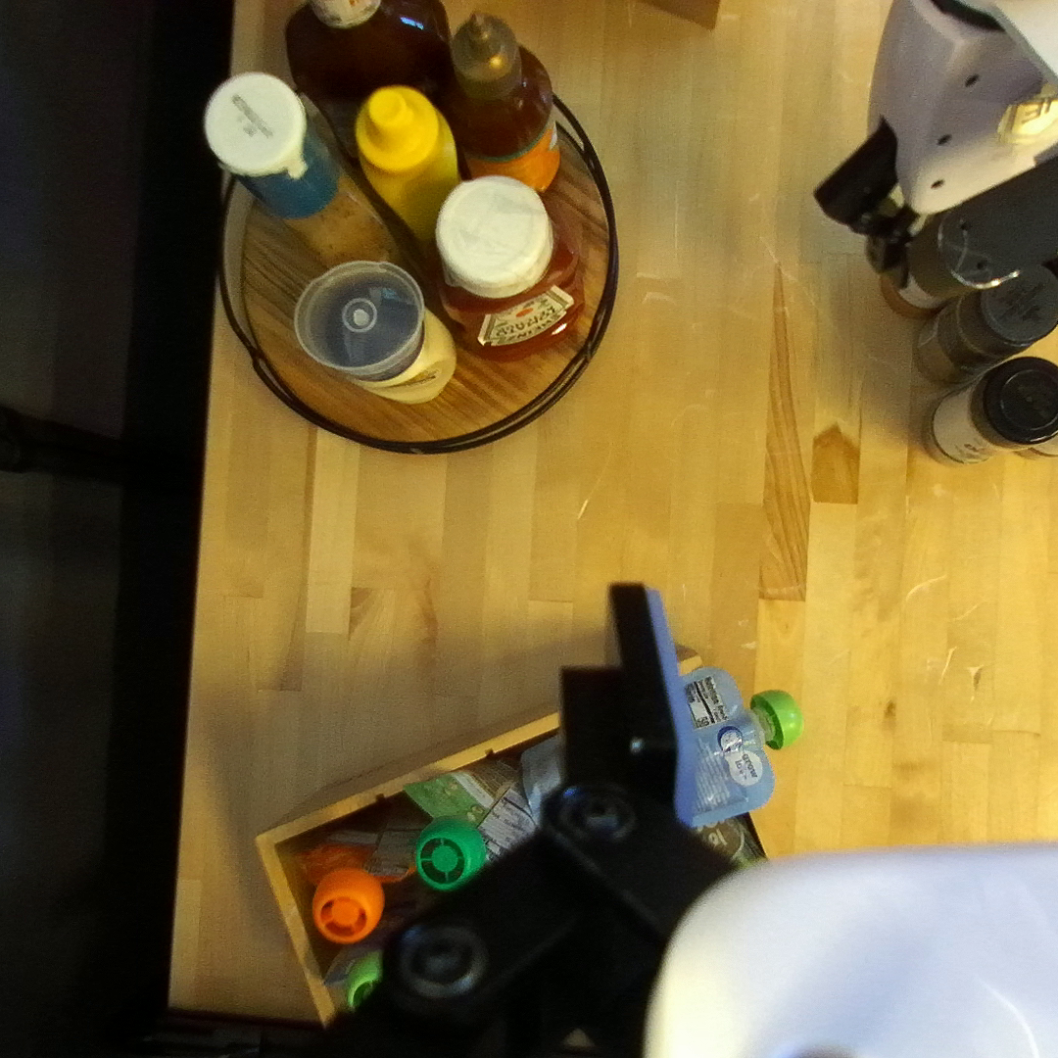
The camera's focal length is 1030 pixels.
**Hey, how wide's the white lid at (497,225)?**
5.2 centimetres.

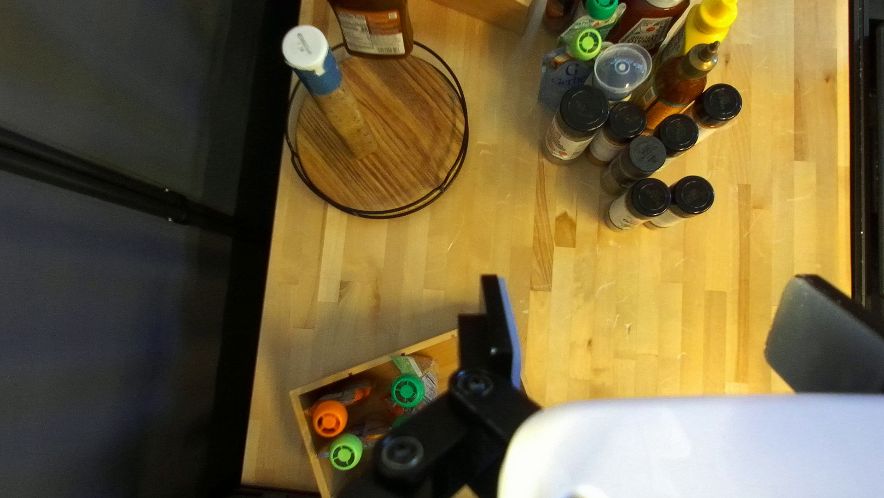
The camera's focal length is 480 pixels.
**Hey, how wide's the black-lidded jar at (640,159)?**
4.0 centimetres.

